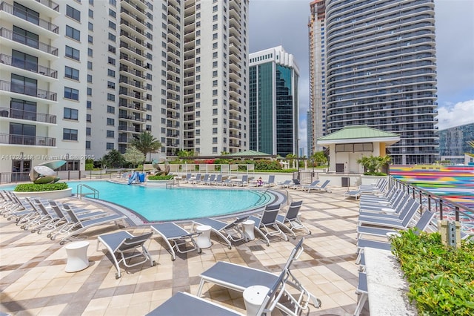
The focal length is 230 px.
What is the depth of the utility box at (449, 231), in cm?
252.7
